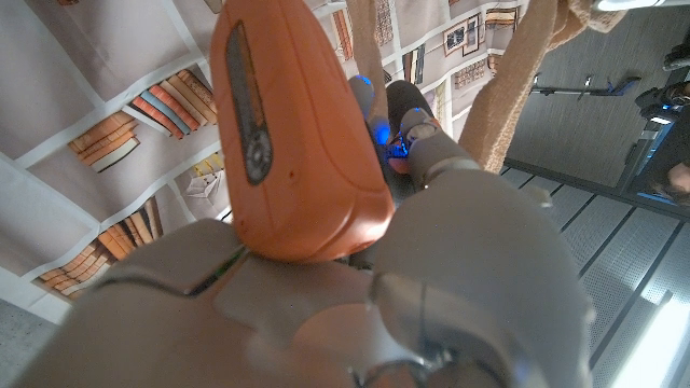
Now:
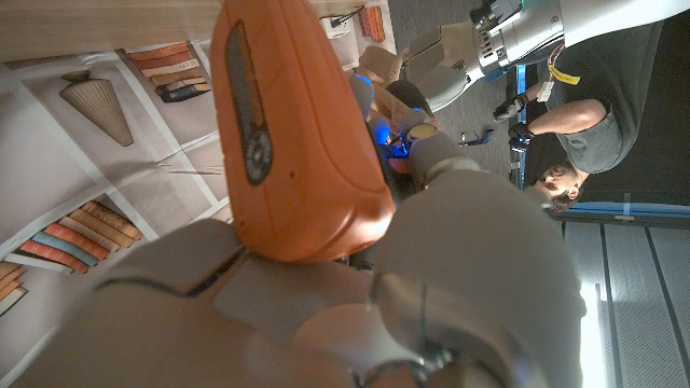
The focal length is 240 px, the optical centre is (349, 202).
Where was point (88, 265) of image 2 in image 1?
[183, 133]
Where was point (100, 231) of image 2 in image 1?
[192, 102]
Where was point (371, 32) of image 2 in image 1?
out of view
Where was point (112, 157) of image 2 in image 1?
[203, 24]
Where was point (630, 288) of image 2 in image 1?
out of view
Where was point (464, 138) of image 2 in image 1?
[588, 83]
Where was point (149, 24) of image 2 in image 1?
out of view
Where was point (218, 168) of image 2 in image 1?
hidden
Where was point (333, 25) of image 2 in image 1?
out of view
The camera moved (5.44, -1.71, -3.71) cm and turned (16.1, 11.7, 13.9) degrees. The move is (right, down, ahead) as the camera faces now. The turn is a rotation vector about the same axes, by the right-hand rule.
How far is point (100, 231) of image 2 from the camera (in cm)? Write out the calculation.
Same point in image 1: (192, 102)
Lens distortion: small, but non-square pixels can throw off triangulation
Depth: about 48.4 cm
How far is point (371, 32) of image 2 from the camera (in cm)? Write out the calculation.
Same point in image 1: out of view, so can't triangulate
Depth: about 102.1 cm
